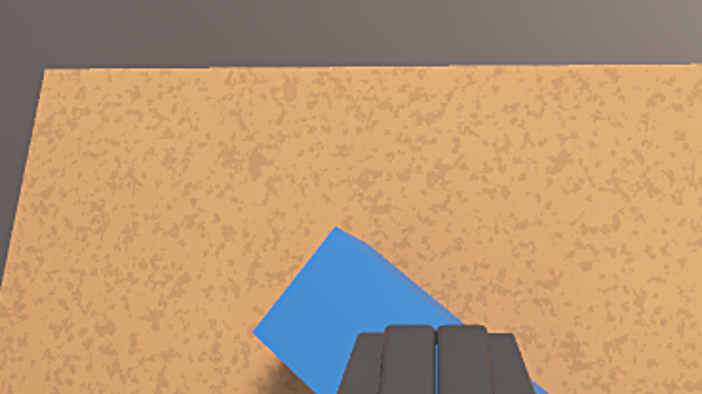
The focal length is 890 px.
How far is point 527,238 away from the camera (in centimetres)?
19.1

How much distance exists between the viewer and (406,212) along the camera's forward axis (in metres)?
0.20

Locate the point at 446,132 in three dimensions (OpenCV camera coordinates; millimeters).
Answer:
(22, -15, 203)

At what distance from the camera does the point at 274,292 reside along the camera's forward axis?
208 millimetres

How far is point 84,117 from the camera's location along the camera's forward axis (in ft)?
0.78

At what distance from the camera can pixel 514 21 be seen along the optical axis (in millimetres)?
231

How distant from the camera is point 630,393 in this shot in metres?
0.18

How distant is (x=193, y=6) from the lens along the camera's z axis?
0.874 feet

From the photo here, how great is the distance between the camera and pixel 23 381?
0.739 ft

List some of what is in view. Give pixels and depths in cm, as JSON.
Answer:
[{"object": "box", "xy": [543, 214], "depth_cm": 19.1}]

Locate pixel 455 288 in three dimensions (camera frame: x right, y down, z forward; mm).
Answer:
(23, 20, 194)
